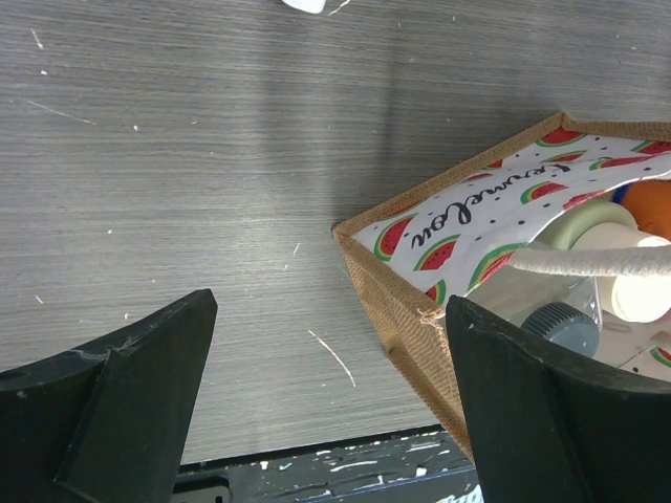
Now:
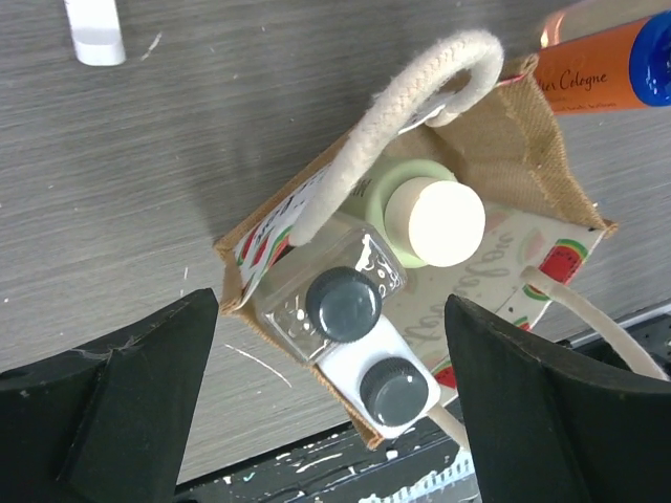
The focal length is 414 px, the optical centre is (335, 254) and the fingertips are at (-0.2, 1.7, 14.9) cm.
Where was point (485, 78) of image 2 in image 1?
out of view
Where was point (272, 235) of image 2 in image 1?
[462, 244]
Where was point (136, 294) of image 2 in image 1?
[241, 259]
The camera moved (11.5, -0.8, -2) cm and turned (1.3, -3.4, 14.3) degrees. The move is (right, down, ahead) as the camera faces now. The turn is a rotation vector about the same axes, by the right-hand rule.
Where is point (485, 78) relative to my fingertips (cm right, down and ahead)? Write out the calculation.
In image 1: out of view, so can't triangulate
Depth by eye ≈ 15.8 cm
Right of the camera = (x − centre x) × depth / focal length = (485 − 335) × 15.8 / 414 = 5.7 cm
Down from the camera = (y − centre y) × depth / focal length = (78 − 254) × 15.8 / 414 = -6.7 cm
Offset = (right, down, depth) − fingertips = (5.7, -6.7, 15.8) − (-0.2, 1.7, 14.9) = (5.9, -8.4, 0.9) cm
Would the fingertips close on that exact spot? no
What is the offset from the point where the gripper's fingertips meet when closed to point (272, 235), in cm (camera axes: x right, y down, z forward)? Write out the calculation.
In image 1: (462, 244)
Lens distortion: small
Corrected for the turn = (462, 244) rotated by (-1.3, 3.4, -14.3) degrees = (484, 218)
Parallax in x = 484 − 272 = 212 px
Pixels from centre = 484 − 335 = 149 px
Depth = (focal length × move right − pixels from centre × move ahead) / parallax = (414 × 11.5 − 149 × (-2)) / 212 = (4761 − (-298)) / 212 = 5059 / 212 = 23.9 cm
Right of the camera = (x − centre x) × depth / focal length = (272 − 335) × 23.9 / 414 = -3.6 cm
Down from the camera = (y − centre y) × depth / focal length = (235 − 254) × 23.9 / 414 = -1.1 cm
Offset = (right, down, depth) − fingertips = (-3.6, -1.1, 23.9) − (-0.2, 1.7, 14.9) = (-3.4, -2.8, 9.0) cm
Would the fingertips close on that exact spot? no
